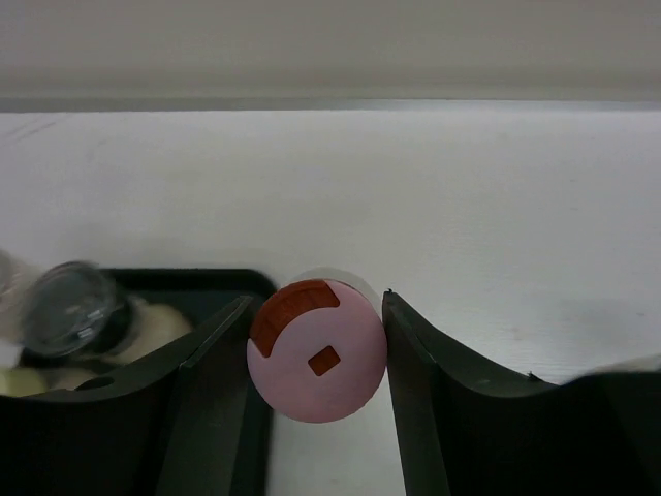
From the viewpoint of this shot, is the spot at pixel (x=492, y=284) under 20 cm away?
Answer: nope
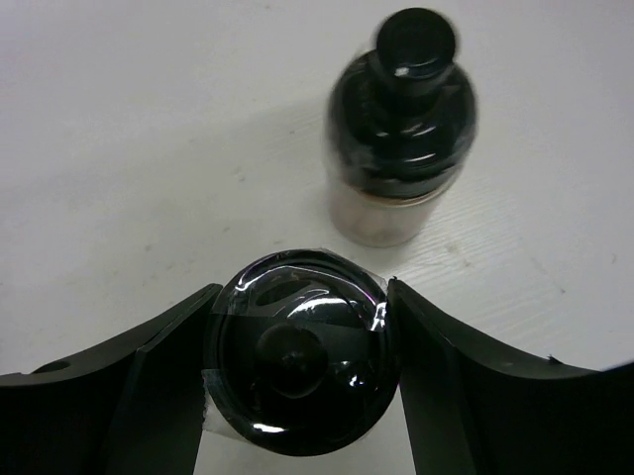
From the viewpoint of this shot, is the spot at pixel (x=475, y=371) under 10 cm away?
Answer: yep
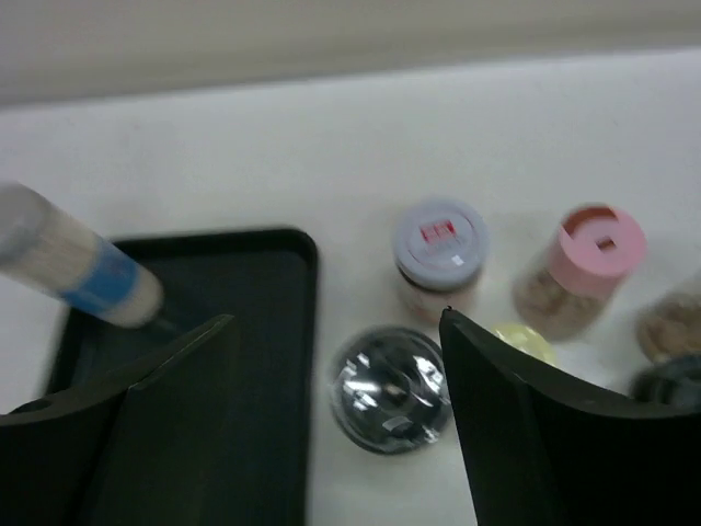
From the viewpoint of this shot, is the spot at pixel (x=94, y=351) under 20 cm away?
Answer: nope
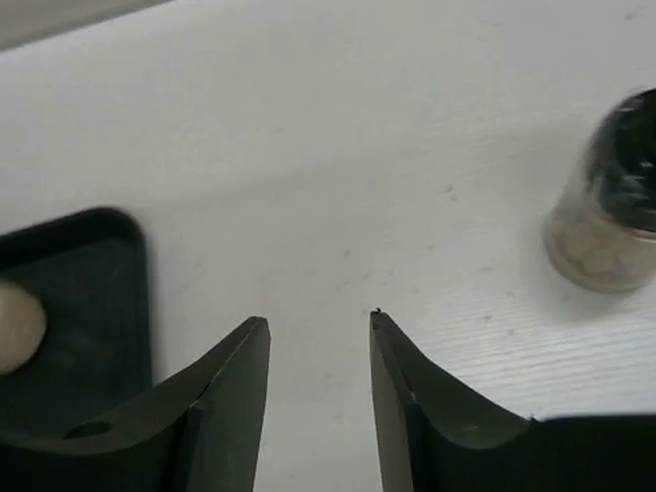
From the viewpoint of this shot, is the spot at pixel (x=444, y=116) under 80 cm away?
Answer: yep
